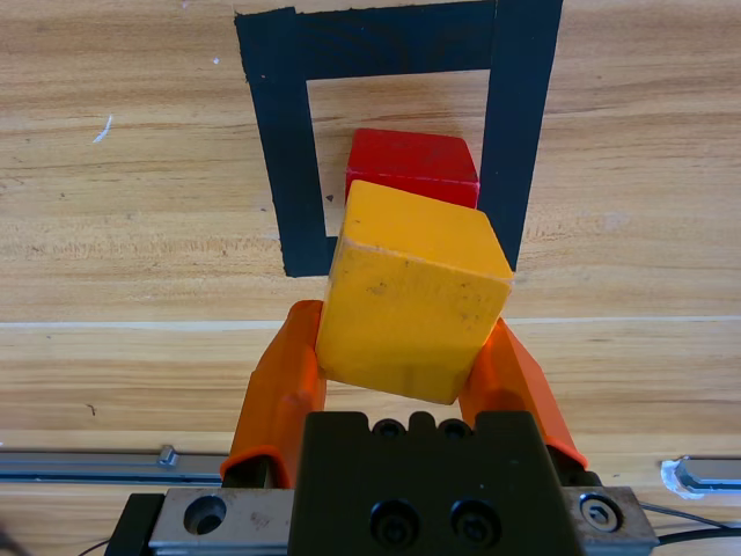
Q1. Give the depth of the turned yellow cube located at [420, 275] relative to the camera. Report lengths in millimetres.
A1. around 104 mm

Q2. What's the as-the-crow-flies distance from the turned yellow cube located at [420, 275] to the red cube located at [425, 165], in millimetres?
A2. around 51 mm

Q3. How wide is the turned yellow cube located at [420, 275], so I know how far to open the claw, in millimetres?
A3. around 42 mm

